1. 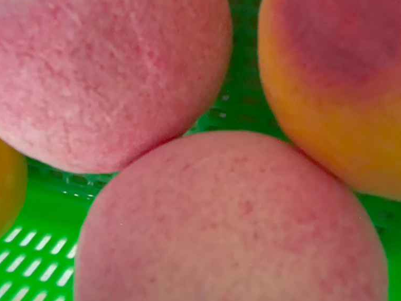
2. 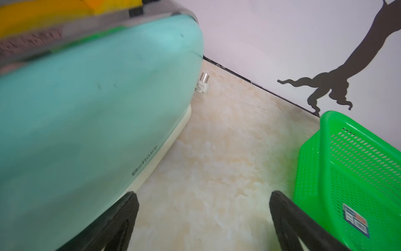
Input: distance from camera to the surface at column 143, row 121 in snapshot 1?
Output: Estimated at 8.7cm.
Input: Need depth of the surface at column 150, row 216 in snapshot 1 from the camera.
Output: It's 7.7cm away.
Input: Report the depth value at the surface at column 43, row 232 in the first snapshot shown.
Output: Approximately 16.6cm.
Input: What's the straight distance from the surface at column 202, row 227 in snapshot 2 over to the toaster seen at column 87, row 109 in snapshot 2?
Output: Around 20.6cm, point to point.
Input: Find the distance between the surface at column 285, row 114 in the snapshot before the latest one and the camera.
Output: Maybe 8.2cm.
